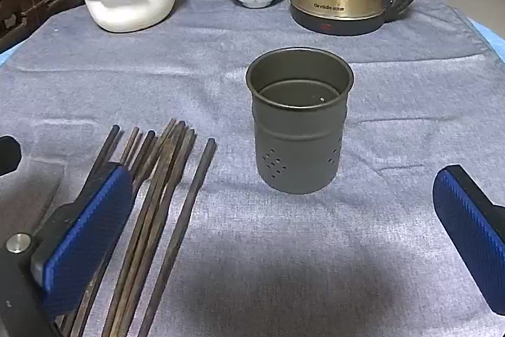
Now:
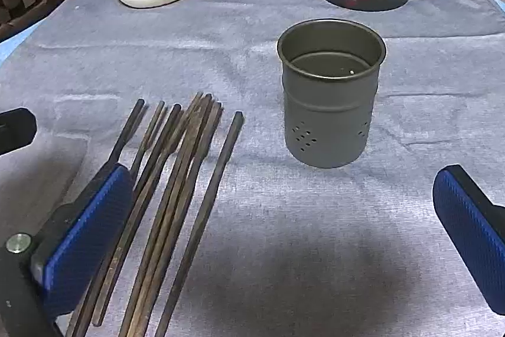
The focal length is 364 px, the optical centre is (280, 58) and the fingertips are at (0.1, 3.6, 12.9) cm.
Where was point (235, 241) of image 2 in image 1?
[208, 266]
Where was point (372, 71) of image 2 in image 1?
[340, 100]
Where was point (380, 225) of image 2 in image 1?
[351, 250]
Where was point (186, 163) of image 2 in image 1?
[160, 189]
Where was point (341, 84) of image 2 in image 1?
[309, 113]
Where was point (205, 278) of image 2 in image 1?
[178, 302]
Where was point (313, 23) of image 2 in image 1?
[282, 53]
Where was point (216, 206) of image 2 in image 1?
[189, 232]
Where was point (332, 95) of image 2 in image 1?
[300, 124]
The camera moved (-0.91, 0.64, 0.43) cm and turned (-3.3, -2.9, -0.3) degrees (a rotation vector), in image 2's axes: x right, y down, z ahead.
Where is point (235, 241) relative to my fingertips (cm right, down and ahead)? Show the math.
In image 1: (208, 266)
Lens distortion: too large to triangulate
Depth by eye ≈ 24.4 cm
Right of the camera ≈ -3.3 cm
Down from the camera ≈ 13.6 cm
From the fingertips = (right, down, depth) − fingertips = (-3.3, 13.6, 24.4) − (0.1, 3.6, 12.9) = (-3.4, 10.0, 11.5) cm
Is that point where the fingertips would close? no
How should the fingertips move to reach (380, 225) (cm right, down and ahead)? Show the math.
In image 1: (351, 250)
Lens distortion: too large to triangulate
Depth by eye ≈ 24.7 cm
Right of the camera ≈ 7.6 cm
Down from the camera ≈ 12.6 cm
From the fingertips = (right, down, depth) − fingertips = (7.6, 12.6, 24.7) − (0.1, 3.6, 12.9) = (7.5, 9.0, 11.8) cm
Is that point where the fingertips would close? no
